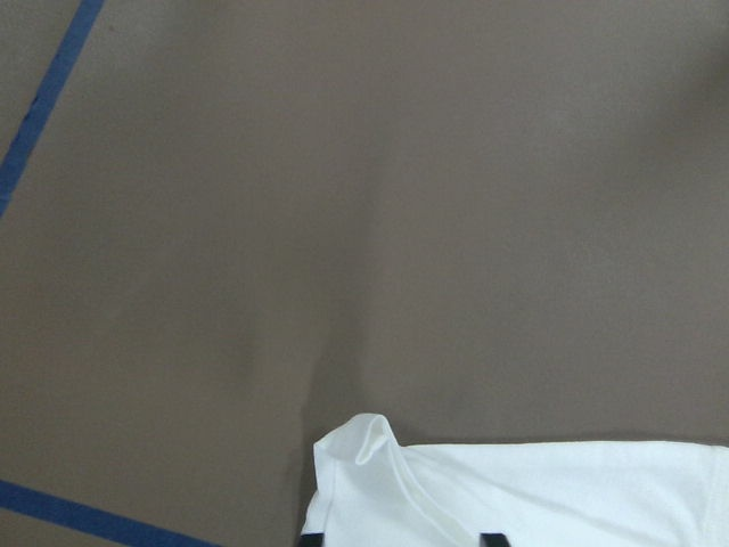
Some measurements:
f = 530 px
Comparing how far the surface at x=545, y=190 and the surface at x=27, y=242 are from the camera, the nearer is the surface at x=27, y=242.
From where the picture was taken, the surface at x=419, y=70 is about 10.7 in away.
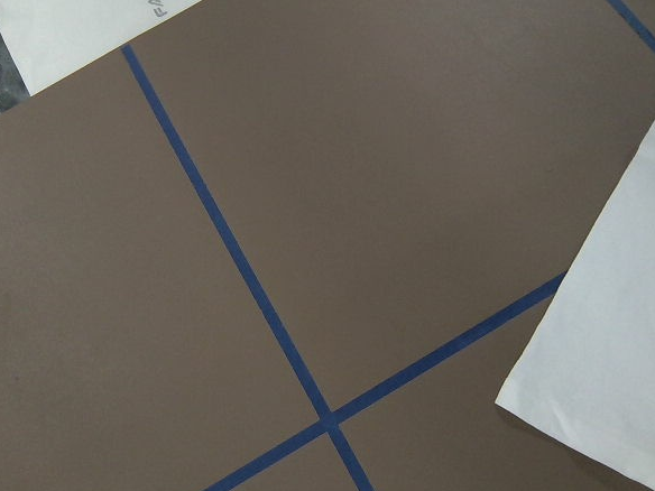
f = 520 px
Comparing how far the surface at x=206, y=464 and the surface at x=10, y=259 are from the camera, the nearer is the surface at x=206, y=464.
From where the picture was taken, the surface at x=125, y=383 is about 16.4 in away.
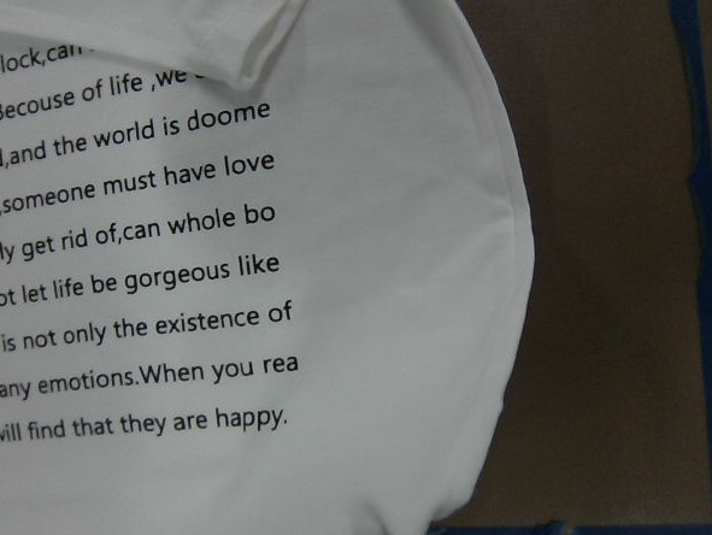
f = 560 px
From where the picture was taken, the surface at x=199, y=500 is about 9.7 in away.
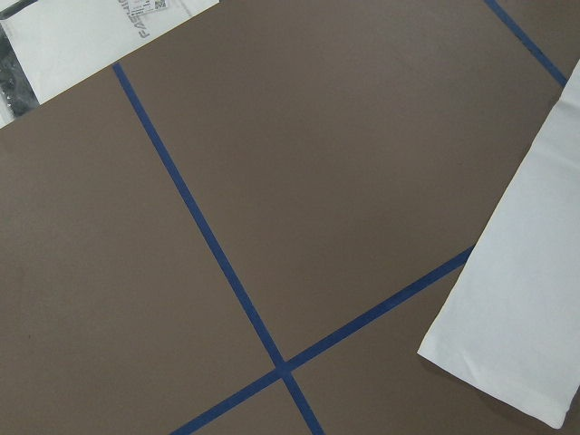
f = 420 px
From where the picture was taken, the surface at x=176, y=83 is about 18.9 in away.
